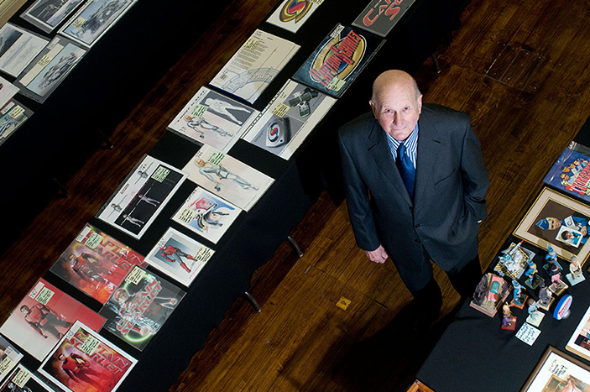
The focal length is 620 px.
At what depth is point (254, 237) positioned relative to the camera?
12.6 ft

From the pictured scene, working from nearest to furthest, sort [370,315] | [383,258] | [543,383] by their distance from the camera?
1. [543,383]
2. [383,258]
3. [370,315]

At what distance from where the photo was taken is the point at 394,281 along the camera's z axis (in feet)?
13.8

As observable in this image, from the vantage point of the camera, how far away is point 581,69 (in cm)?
476

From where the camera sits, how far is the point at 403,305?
4107 mm

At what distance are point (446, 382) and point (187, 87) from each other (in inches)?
145

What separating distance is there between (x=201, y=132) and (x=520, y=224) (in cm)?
205

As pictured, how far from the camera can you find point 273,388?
4008 millimetres

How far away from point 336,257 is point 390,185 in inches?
64.4

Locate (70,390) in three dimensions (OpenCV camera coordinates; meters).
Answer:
(-1.24, 1.07, 3.41)

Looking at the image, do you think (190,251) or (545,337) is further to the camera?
(190,251)

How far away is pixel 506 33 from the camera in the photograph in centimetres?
508

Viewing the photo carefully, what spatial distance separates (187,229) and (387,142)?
150 centimetres

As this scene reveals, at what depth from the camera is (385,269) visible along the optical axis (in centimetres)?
428

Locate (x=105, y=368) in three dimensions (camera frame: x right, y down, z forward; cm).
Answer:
(-105, 96, 342)

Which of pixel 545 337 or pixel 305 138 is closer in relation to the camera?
pixel 545 337

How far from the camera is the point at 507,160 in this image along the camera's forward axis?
4.49 meters

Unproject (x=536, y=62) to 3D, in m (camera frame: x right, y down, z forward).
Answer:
(1.90, -1.05, 4.87)

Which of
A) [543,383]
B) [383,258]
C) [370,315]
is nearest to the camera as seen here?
[543,383]

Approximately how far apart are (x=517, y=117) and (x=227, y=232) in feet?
7.95

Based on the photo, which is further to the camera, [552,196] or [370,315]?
[370,315]

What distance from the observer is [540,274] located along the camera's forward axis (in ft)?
9.76

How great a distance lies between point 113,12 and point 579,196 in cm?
367
